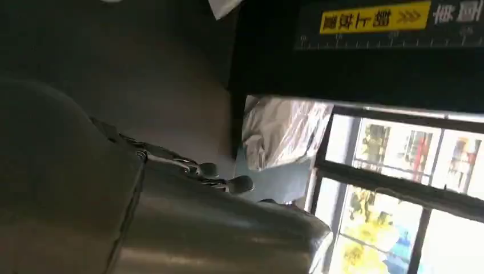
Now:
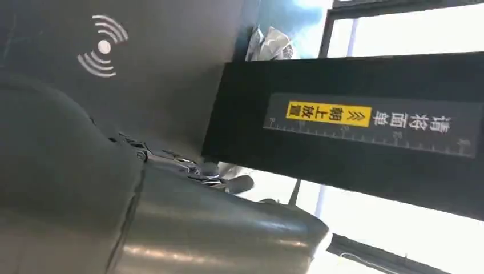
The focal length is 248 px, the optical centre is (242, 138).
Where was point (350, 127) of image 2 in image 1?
[400, 31]
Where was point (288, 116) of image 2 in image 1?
[322, 30]
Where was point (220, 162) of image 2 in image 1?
[248, 97]
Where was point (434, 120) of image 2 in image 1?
out of view
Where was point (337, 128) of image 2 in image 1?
[384, 36]
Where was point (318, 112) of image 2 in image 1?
[358, 20]
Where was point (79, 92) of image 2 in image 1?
[88, 21]
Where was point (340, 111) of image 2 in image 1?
[387, 13]
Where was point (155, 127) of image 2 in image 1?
[176, 59]
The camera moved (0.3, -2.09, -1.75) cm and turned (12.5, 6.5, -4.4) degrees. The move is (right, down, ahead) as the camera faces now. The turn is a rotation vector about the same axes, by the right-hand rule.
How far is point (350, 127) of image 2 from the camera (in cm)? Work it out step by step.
Match in image 1: (400, 31)
Lens distortion: small
Corrected for the turn = (400, 31) rotated by (-12.5, -6.5, 4.4) degrees = (360, 105)
Parallax in y = 105 - 127 = -22 px
Pixels from centre = 105 - 138 = -33 px
Depth = (focal length * move down - pixels from centre * move ahead) / parallax = (248 * (-2.09) - (-33) * (-1.75)) / (-22) = (-518.32 - 57.75) / (-22) = -576.07 / (-22) = 26.2 cm
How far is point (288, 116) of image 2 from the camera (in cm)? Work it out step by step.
Match in image 1: (322, 30)
Lens distortion: small
Corrected for the turn = (322, 30) rotated by (-12.5, -6.5, 4.4) degrees = (293, 96)
Parallax in y = 96 - 116 = -20 px
Pixels from centre = 96 - 138 = -42 px
Depth = (focal length * move down - pixels from centre * move ahead) / parallax = (248 * (-2.09) - (-42) * (-1.75)) / (-20) = (-518.32 - 73.5) / (-20) = -591.82 / (-20) = 29.6 cm
